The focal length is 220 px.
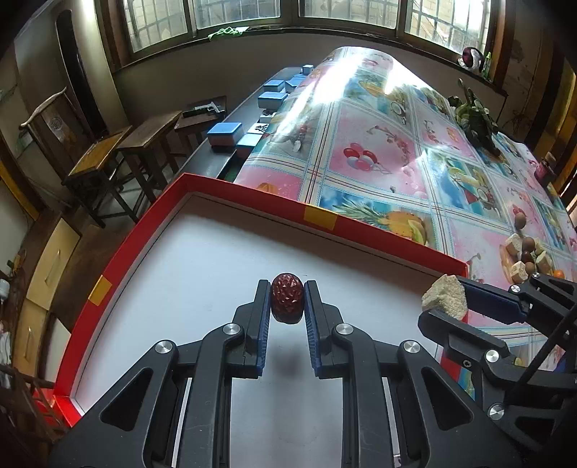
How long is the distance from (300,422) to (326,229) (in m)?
0.142

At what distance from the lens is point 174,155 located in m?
1.325

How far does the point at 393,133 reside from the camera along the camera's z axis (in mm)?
270

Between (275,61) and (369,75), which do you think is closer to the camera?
(369,75)

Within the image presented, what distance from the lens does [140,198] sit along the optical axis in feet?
4.019

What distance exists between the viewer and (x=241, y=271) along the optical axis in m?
0.164

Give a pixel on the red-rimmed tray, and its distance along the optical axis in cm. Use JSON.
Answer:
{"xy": [382, 235], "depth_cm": 15.2}

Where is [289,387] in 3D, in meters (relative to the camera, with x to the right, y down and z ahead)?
(0.002, 0.096, 0.116)

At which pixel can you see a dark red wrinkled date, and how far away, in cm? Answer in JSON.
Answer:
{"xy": [286, 297], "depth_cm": 11.1}

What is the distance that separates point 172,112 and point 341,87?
1.173 meters

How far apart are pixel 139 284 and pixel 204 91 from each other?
1.449 metres

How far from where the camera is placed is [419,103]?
0.328 m

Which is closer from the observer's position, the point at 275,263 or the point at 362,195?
the point at 275,263

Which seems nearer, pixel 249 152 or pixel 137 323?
pixel 137 323

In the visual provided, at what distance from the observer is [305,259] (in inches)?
6.76

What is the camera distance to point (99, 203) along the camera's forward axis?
1.169m

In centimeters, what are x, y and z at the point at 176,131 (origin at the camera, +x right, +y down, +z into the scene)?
(-54.0, -51.3, 91.0)

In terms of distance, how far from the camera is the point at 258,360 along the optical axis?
2.75 inches
